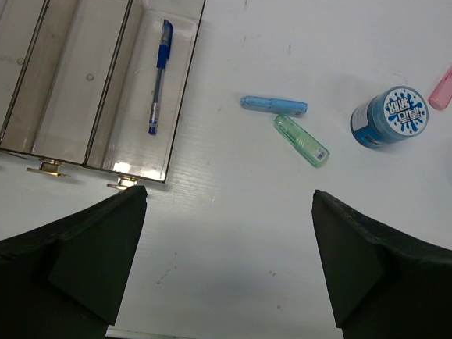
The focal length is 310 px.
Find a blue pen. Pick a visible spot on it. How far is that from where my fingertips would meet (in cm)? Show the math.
Where the fingertips would meet: at (227, 195), depth ≈ 14.9 cm
Blue pen: at (167, 29), depth ≈ 38.3 cm
Forward = object depth - fingertip depth = 38.3 - 14.9 = 23.4 cm
Right of the fingertips ≈ -8.5 cm
Down from the fingertips ≈ -18.2 cm
Straight-line distance = √(forward² + right² + down²) = √(23.4² + (-8.5)² + (-18.2)²) = 30.8 cm
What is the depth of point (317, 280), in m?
0.38
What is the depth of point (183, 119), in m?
0.38
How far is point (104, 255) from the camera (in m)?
0.10
